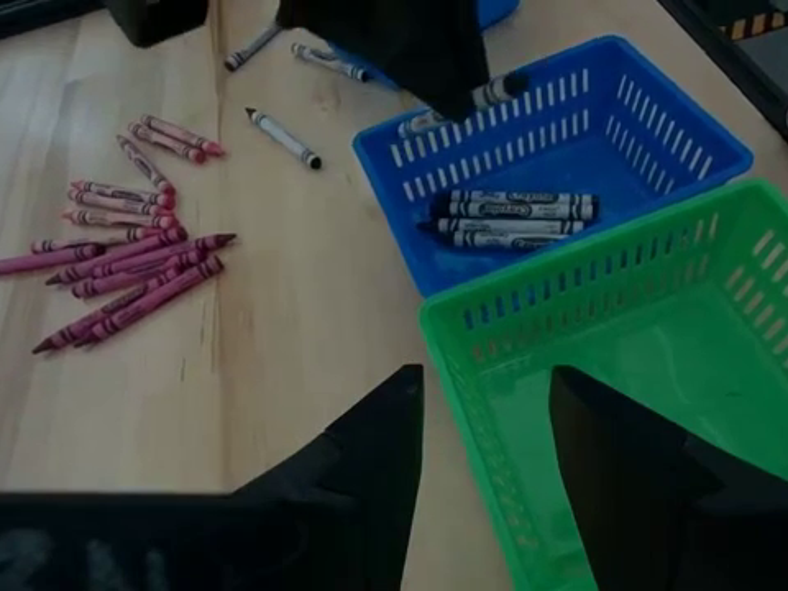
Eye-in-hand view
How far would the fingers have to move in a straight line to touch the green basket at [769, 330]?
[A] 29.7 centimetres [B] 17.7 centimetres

B

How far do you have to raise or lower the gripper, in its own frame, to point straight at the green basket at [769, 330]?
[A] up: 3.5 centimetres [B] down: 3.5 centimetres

B

